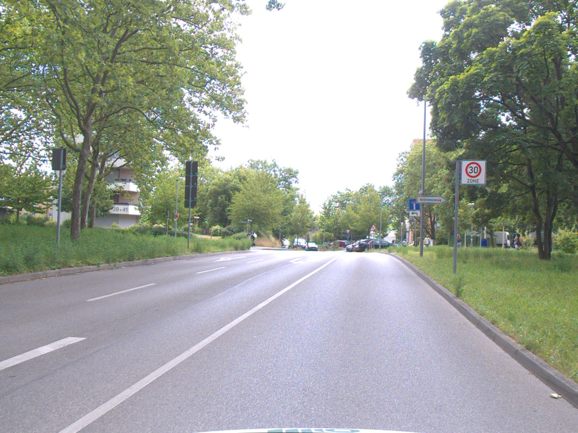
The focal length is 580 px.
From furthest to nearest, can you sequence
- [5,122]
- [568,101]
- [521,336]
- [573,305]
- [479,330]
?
[5,122], [568,101], [573,305], [479,330], [521,336]

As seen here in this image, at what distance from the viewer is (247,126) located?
24.5 metres

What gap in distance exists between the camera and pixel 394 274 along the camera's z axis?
58.2 ft

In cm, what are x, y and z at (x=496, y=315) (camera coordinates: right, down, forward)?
(304, 138, 862)

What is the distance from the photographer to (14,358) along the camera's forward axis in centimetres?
627

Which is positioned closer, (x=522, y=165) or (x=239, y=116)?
(x=239, y=116)

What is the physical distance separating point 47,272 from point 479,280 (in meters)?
10.3

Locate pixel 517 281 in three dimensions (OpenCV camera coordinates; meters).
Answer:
(4.90, 1.34, 12.56)

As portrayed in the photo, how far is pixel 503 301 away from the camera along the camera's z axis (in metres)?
9.76

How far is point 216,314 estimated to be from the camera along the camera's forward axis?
30.4 ft

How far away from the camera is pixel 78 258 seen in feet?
54.7

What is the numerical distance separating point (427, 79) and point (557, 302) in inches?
514

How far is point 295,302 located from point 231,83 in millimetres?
14427

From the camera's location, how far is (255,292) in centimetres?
1220

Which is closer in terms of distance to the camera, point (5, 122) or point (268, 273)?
point (268, 273)

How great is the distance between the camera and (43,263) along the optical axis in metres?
14.3

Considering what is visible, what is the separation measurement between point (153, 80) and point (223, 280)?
10.5 metres

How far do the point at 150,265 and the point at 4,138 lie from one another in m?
24.2

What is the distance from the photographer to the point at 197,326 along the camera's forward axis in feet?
27.0

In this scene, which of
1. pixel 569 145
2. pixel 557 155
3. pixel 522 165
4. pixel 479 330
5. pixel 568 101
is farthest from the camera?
pixel 522 165

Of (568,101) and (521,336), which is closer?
(521,336)

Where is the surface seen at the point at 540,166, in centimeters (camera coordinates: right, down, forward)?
(1014, -192, 2359)

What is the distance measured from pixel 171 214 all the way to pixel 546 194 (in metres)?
39.2
